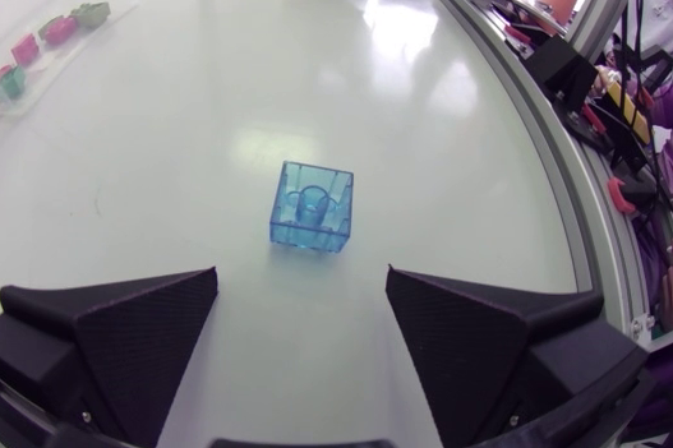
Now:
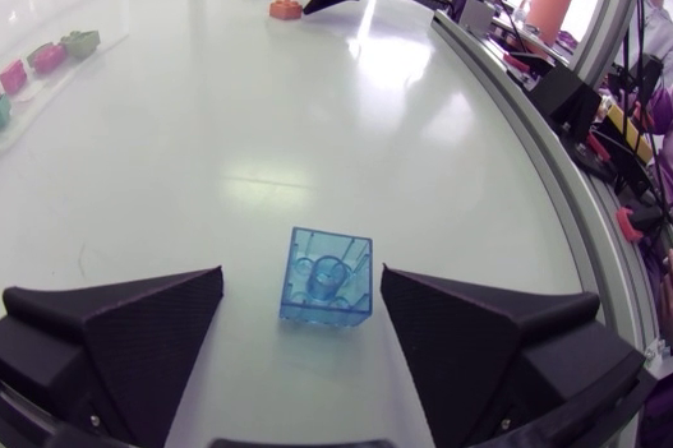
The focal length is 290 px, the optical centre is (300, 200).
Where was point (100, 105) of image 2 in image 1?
[116, 71]
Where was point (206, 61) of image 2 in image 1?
[218, 28]
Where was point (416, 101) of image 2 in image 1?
[420, 68]
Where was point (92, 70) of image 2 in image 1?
[105, 40]
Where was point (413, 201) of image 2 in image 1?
[412, 158]
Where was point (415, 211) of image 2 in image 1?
[414, 168]
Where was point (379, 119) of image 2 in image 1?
[384, 83]
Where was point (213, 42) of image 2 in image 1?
[224, 10]
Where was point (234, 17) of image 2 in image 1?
out of view
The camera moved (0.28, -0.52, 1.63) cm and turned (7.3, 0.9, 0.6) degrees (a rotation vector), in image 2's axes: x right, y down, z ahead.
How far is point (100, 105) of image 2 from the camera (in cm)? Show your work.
Same point in image 1: (116, 71)
Lens distortion: too large to triangulate
Depth by eye ≈ 18.5 cm
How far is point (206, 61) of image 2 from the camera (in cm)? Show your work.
Same point in image 1: (218, 28)
Lens distortion: too large to triangulate
Depth by eye ≈ 23.5 cm
